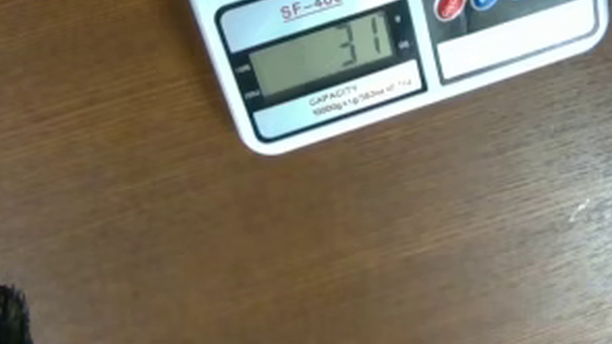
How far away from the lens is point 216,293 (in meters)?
0.30

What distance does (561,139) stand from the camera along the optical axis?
29.0 cm

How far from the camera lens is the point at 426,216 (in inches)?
11.66

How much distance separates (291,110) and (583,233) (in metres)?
0.15

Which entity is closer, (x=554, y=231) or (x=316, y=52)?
(x=316, y=52)

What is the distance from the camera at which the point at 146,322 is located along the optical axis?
300 millimetres

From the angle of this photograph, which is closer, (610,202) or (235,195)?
(235,195)

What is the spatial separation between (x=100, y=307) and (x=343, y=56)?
0.484ft

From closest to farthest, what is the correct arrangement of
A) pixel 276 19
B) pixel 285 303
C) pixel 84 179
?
1. pixel 276 19
2. pixel 84 179
3. pixel 285 303

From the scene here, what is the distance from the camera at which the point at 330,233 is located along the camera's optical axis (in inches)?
11.56

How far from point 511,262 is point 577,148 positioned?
0.199ft

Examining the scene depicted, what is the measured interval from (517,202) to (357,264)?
76 millimetres

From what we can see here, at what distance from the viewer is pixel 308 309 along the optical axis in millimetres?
306

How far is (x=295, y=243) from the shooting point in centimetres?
29.4

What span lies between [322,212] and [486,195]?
0.07 m

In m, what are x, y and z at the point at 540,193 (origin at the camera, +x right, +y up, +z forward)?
(0.106, -0.010, 0.298)

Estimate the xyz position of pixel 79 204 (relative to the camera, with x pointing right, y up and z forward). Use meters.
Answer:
(-0.089, -0.012, 0.277)

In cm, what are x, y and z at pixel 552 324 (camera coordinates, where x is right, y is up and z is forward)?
(11.9, -7.3, 32.5)

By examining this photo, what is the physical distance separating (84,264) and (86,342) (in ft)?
0.12

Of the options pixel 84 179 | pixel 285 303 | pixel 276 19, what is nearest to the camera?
pixel 276 19

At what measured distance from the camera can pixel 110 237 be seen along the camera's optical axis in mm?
283

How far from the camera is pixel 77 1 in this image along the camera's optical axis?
248 mm

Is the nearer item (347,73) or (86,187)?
(347,73)
